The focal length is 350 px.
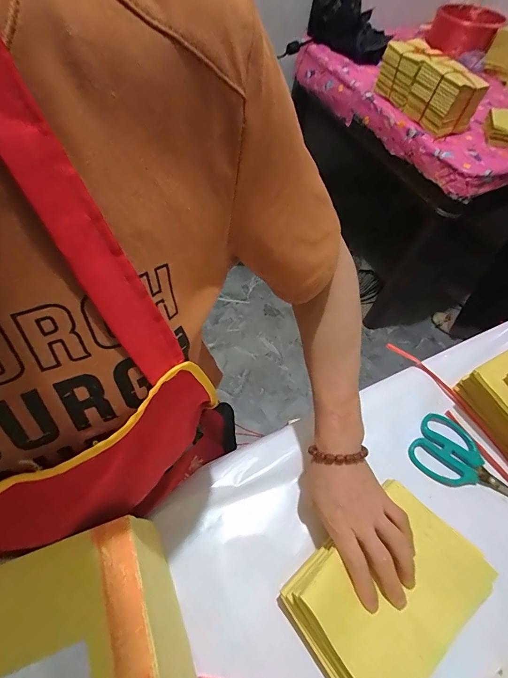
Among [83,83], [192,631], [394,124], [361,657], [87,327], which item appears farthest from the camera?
[394,124]

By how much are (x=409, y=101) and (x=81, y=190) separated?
4.405ft

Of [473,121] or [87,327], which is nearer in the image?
[87,327]

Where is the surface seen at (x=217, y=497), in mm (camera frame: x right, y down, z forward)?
(-43, 184, 405)

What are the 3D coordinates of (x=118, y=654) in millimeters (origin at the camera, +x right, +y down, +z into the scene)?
(-86, 200, 222)

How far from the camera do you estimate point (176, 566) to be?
37.5 cm

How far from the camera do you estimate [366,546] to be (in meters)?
0.328

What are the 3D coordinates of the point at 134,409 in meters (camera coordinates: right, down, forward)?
(-0.067, 0.039, 0.195)

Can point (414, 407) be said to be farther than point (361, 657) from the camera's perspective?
Yes

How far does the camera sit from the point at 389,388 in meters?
0.515

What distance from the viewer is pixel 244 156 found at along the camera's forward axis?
19.2 cm

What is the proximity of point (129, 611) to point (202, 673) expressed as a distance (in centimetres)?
15.9

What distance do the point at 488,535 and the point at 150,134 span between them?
524 mm

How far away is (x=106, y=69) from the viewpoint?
13.7cm

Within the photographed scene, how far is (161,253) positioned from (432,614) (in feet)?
1.260

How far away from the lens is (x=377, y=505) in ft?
1.141

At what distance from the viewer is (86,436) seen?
19.1 cm

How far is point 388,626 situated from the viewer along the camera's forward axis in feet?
1.021

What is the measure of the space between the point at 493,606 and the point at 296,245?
432mm

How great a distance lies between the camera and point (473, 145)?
3.592ft

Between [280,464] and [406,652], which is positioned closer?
[406,652]

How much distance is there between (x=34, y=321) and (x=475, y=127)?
1461mm

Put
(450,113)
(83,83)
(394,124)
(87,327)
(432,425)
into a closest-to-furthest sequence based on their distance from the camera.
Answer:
(83,83)
(87,327)
(432,425)
(450,113)
(394,124)
